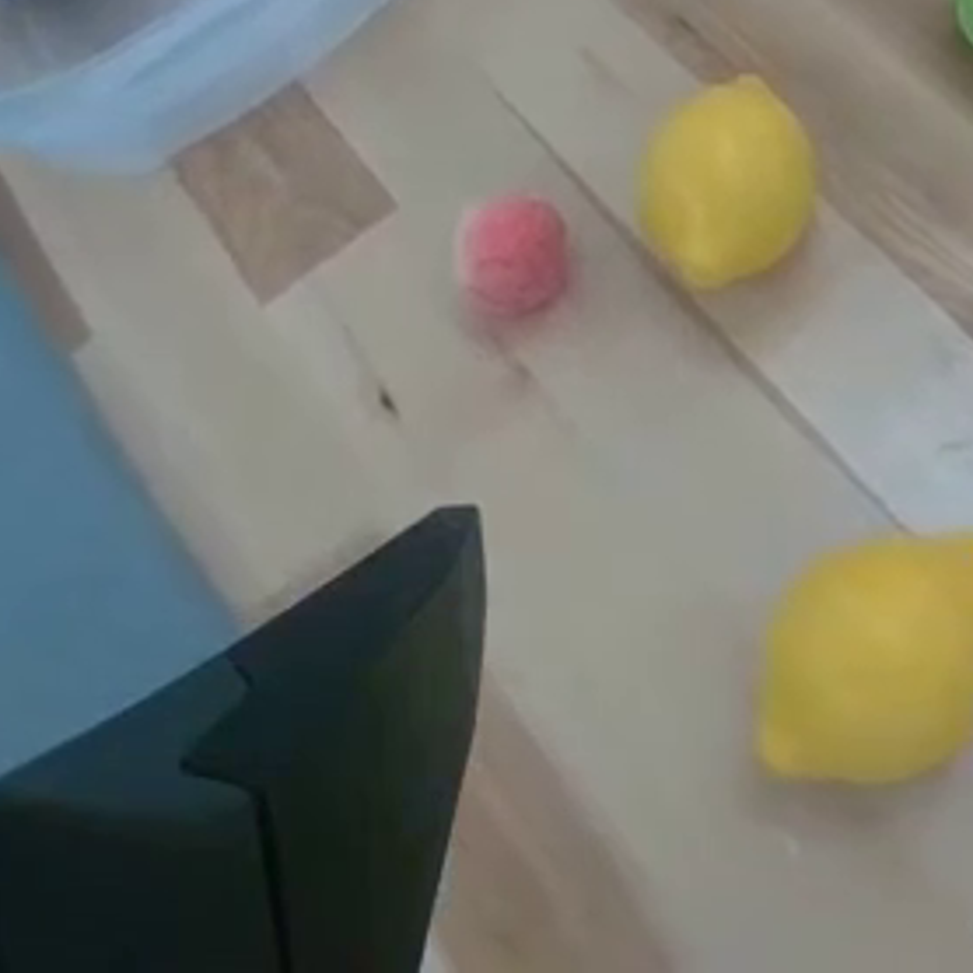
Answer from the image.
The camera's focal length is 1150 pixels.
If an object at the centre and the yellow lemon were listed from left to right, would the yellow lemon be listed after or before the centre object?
after

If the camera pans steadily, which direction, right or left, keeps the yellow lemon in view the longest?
right

